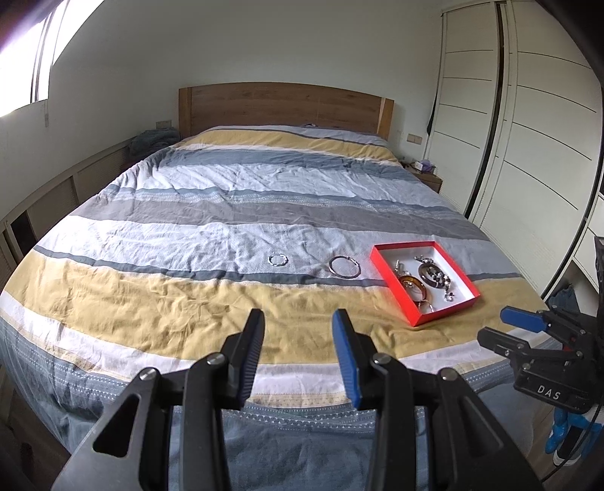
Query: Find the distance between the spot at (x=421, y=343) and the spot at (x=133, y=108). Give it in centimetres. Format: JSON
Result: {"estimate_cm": 237.9}
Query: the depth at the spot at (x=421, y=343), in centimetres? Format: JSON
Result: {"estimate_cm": 34.4}
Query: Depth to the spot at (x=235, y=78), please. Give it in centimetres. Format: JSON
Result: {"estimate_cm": 146.7}
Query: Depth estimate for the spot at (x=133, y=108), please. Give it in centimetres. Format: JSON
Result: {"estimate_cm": 131.5}
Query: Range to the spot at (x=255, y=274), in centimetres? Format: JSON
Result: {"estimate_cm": 44.8}
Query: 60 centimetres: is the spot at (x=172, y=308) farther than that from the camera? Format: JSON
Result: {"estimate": false}
